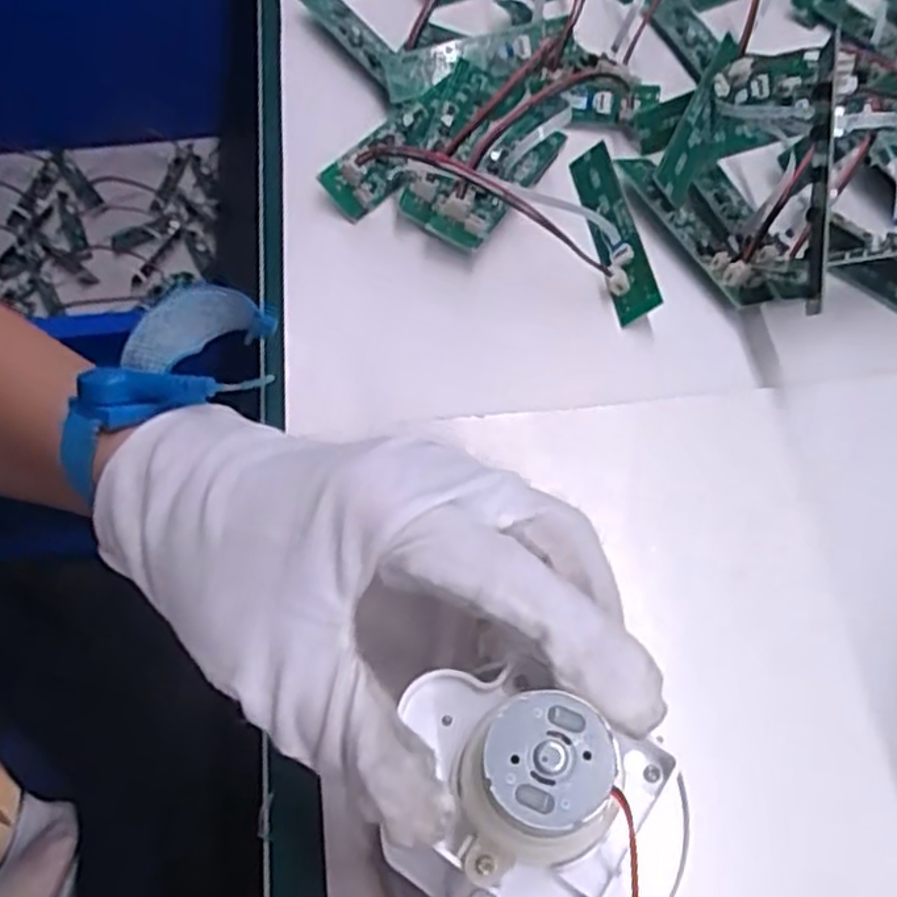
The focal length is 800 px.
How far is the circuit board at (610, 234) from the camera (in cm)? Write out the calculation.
Endpoints: (584, 152), (643, 318)
Physical span ~ 6.8 cm
Apparent span = sqrt((643 - 584)**2 + (318 - 152)**2) = 176 px
Depth = focal length * physical span / apparent span = 800 * 6.8 / 176 = 30.9 cm
